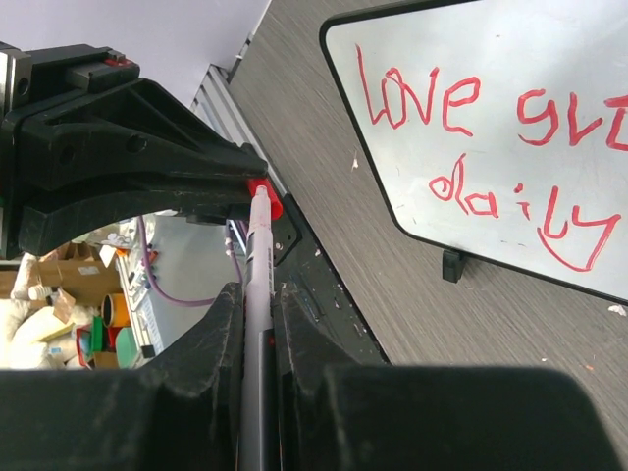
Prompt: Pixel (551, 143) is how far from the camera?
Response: 24.3 cm.

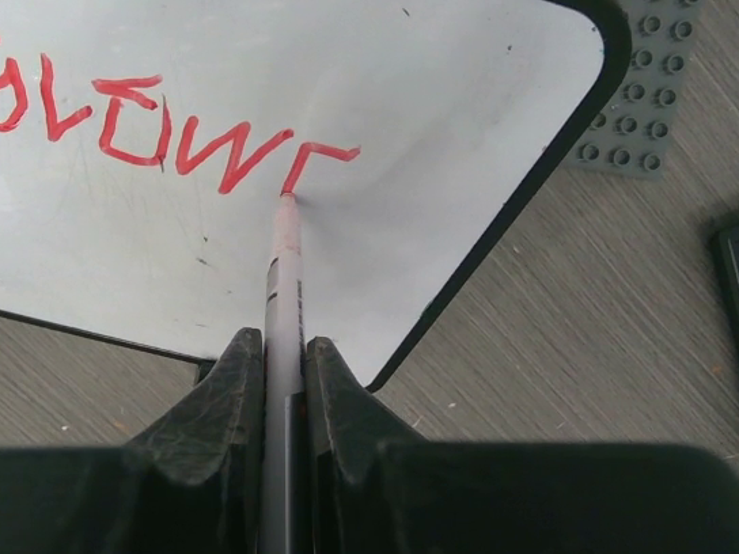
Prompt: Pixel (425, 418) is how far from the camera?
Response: 33.1 cm.

